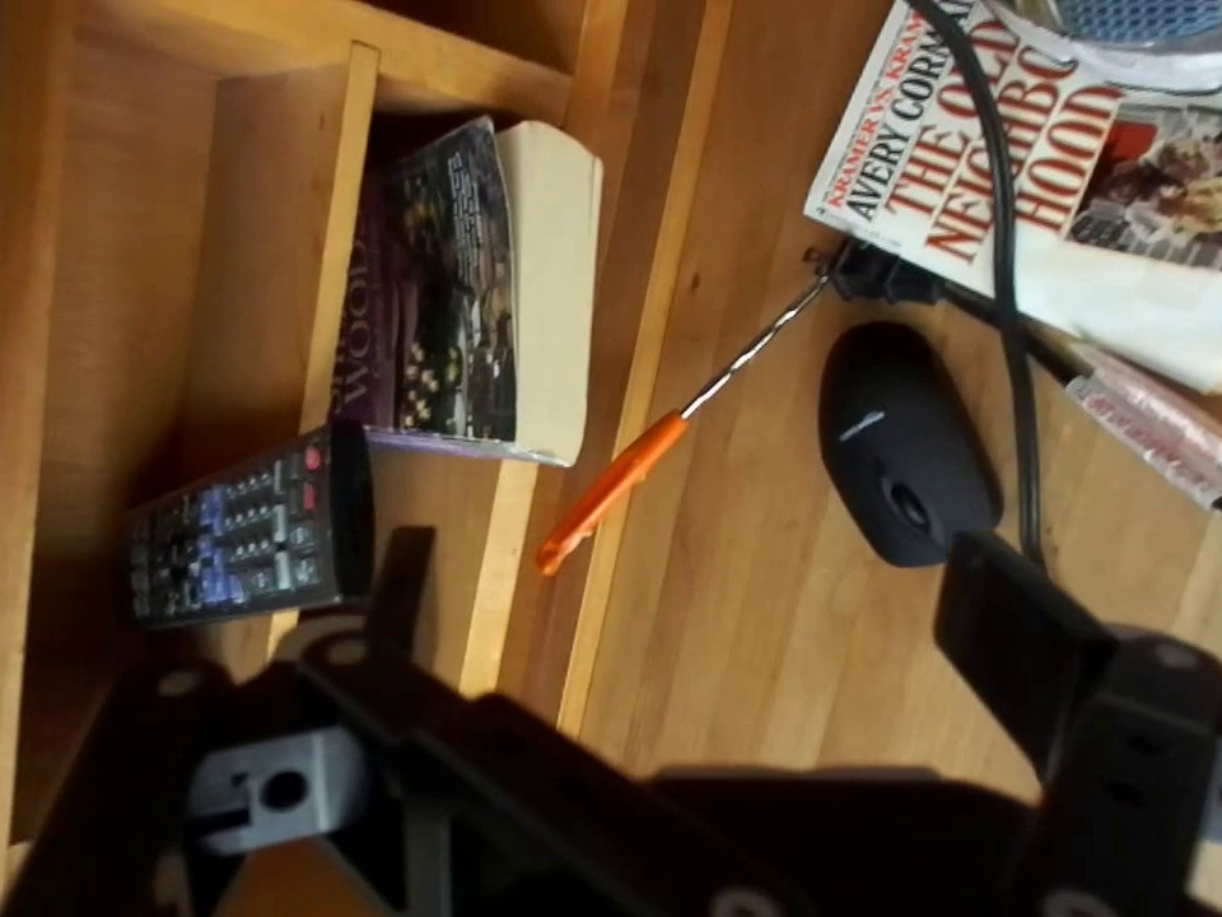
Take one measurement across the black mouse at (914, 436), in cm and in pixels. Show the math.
Real size: about 6.0 cm
Edges: (829, 477), (968, 411)
Size in the image = sqrt((968 - 829)^2 + (477 - 411)^2) = 154 px
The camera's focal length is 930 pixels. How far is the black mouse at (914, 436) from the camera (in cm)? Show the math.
Depth = focal length * real size / size in the image = 930 * 6.0 / 154 = 36.2 cm
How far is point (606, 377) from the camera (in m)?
0.535
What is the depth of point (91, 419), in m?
0.408
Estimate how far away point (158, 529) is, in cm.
36.0
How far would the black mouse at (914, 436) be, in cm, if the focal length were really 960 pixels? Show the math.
Depth = focal length * real size / size in the image = 960 * 6.0 / 154 = 37.4 cm
